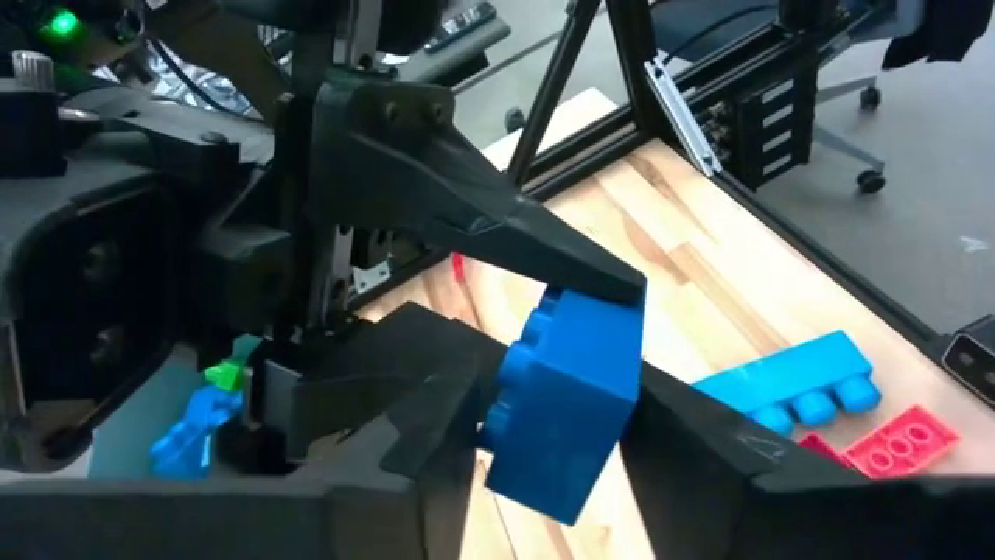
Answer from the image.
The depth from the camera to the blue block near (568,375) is 84 mm.
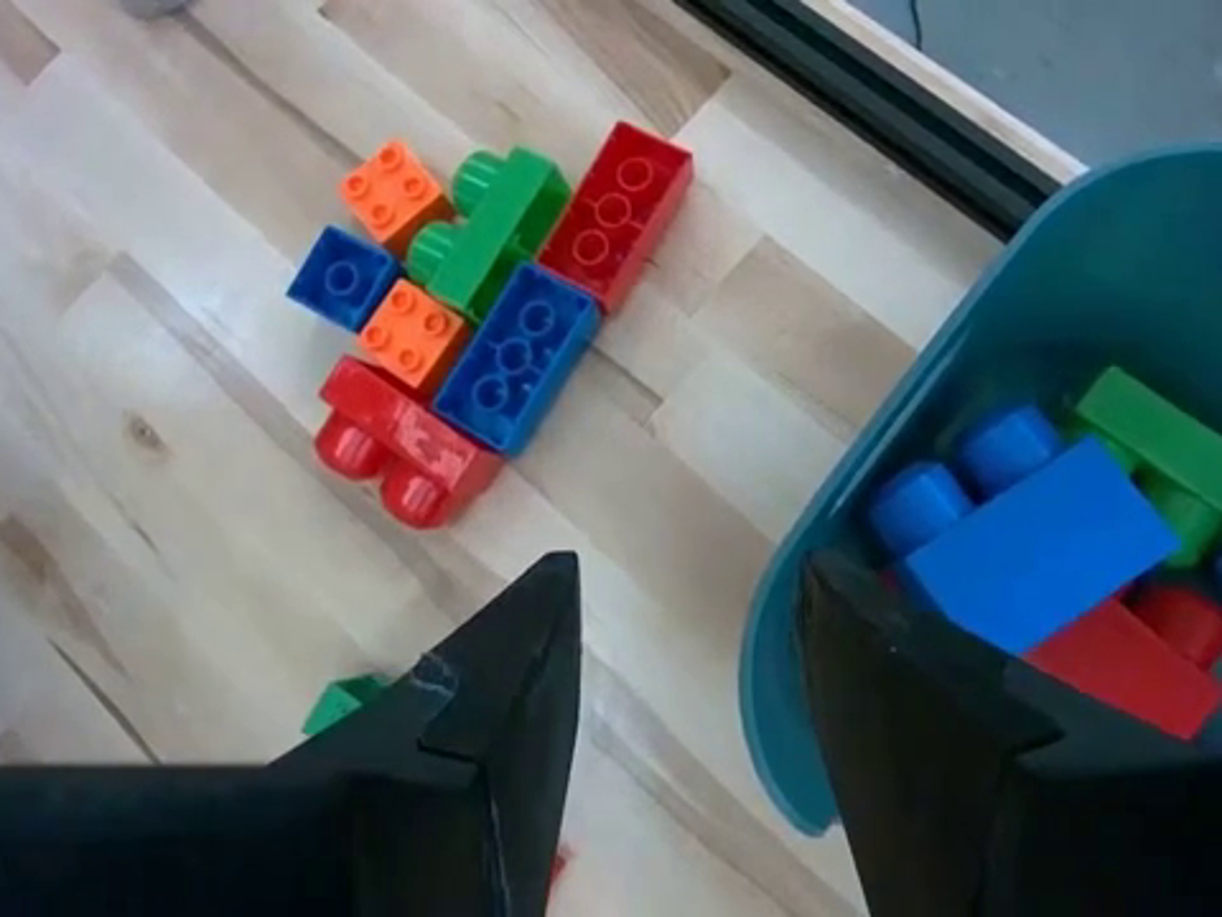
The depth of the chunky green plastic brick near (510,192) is 297 mm.
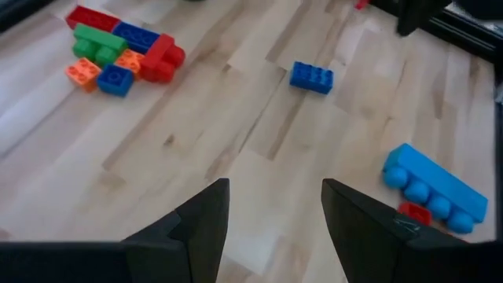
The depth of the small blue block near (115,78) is 326 mm.
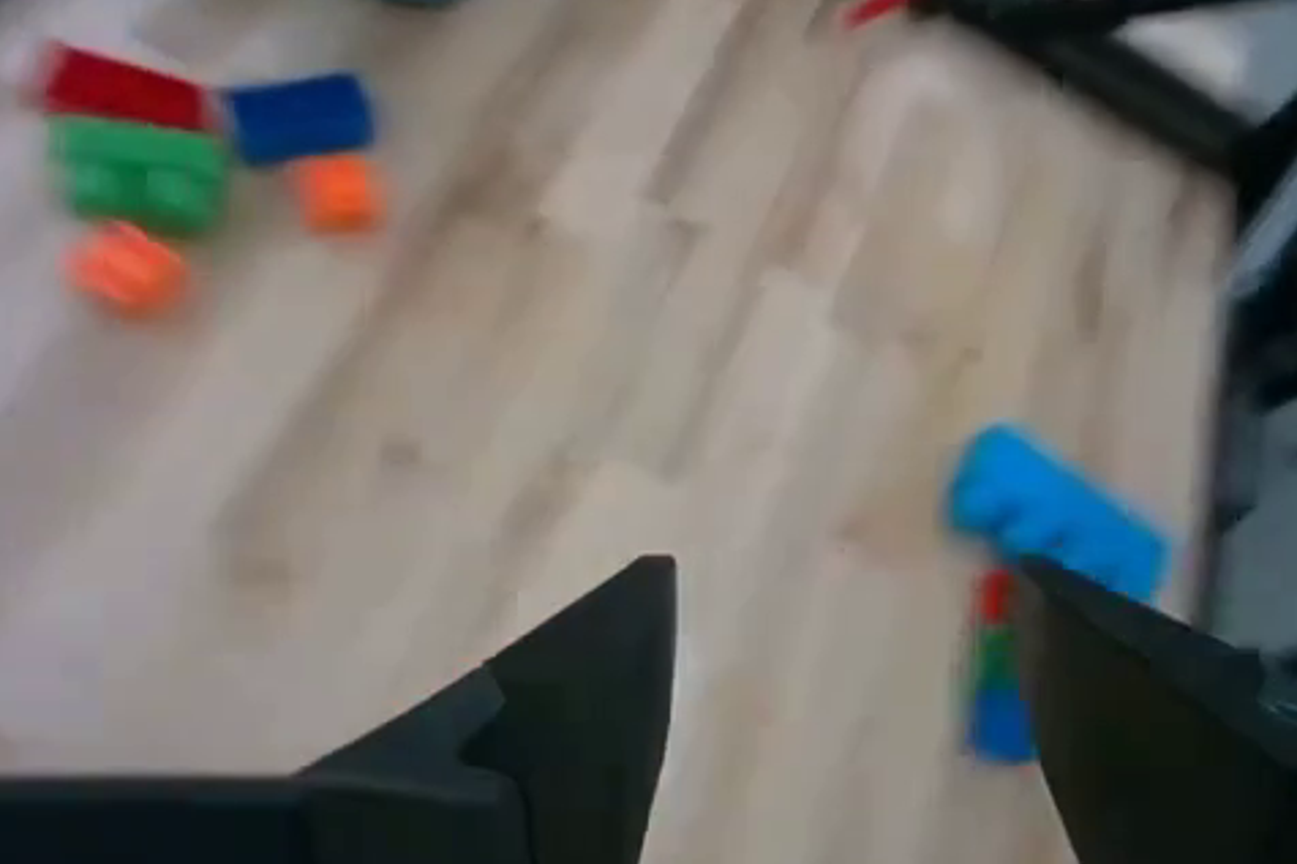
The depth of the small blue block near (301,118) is 432 mm.
